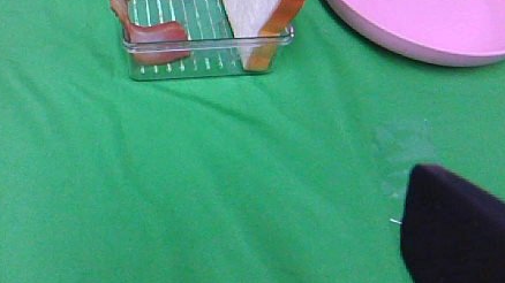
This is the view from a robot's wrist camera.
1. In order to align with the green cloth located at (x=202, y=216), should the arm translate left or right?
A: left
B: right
B: right
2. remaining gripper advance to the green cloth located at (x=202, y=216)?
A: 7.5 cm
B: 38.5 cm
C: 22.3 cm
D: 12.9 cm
C: 22.3 cm
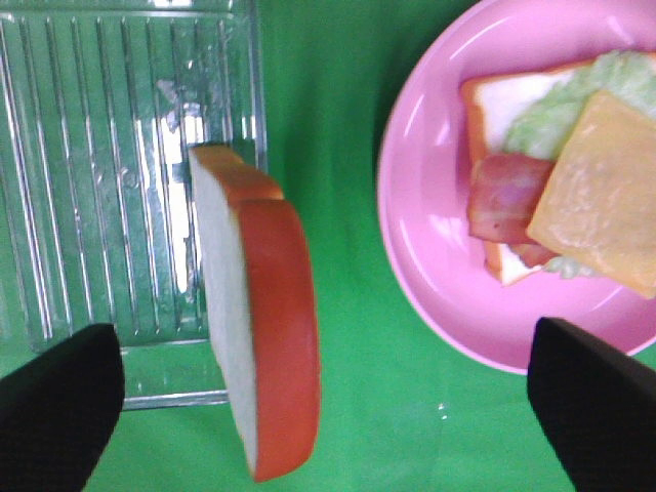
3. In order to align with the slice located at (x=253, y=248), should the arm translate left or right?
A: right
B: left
B: left
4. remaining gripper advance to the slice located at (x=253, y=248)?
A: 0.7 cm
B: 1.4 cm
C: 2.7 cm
C: 2.7 cm
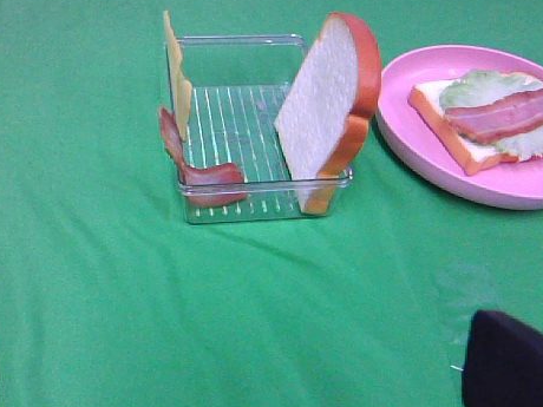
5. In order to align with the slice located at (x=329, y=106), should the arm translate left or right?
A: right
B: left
A: right
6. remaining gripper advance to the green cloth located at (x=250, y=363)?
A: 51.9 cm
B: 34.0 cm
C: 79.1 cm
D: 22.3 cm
D: 22.3 cm
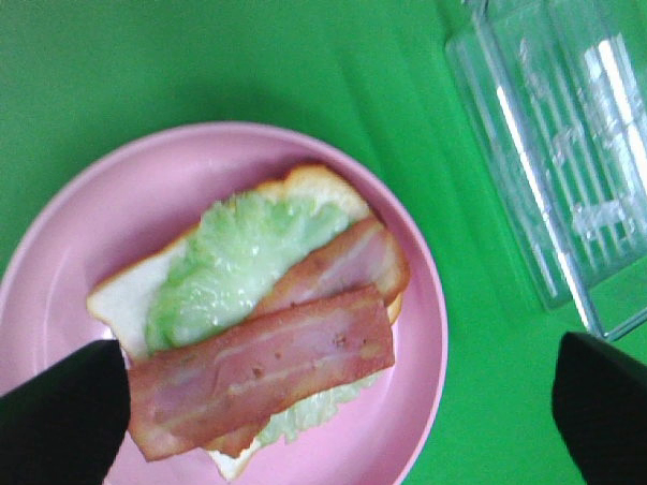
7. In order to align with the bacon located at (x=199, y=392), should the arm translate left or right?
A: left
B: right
A: left
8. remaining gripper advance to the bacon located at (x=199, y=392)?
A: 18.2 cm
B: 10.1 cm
B: 10.1 cm
